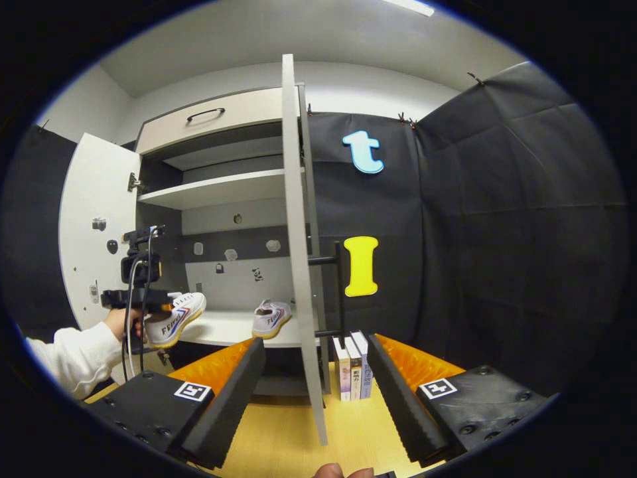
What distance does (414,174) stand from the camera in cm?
105.5

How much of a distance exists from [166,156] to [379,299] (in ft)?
3.803

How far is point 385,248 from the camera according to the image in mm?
1032

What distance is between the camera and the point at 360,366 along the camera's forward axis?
521 millimetres

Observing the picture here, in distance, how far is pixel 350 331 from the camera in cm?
100.3

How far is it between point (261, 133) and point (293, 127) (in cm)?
37.8

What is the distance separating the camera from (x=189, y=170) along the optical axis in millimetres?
701

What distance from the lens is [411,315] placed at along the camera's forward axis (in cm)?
105.2

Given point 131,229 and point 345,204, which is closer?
point 131,229

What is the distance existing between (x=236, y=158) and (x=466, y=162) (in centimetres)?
94.7

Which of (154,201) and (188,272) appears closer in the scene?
(154,201)

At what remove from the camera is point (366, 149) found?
101.1cm

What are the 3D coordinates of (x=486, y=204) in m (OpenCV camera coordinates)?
(0.667, -0.159, 0.644)

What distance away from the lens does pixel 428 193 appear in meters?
1.017

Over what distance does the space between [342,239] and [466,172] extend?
69.1 cm

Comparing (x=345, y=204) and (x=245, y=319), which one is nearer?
(x=245, y=319)

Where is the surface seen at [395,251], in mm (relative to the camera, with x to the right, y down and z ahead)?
(393, 74, 1038)
